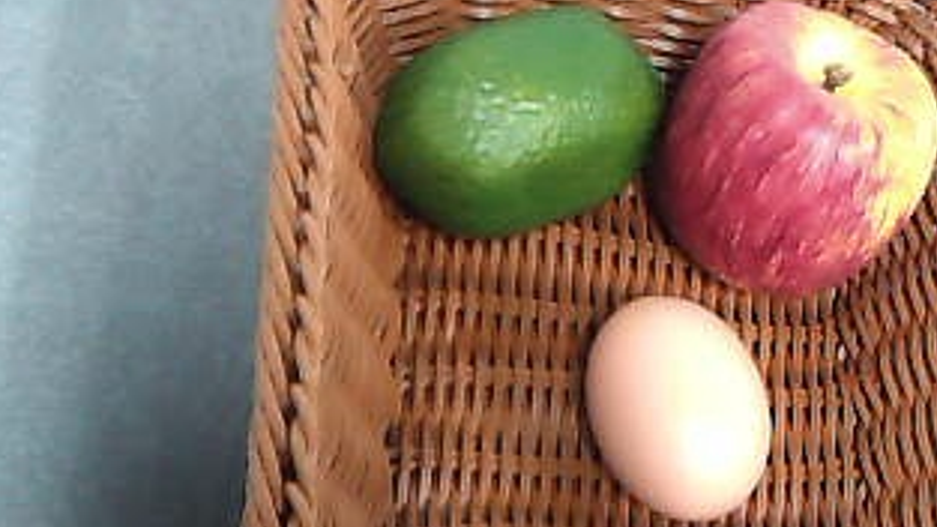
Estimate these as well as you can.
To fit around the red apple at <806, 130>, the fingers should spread 0.068 metres.
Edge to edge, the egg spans 0.044 metres.
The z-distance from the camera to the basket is 0.332 metres.
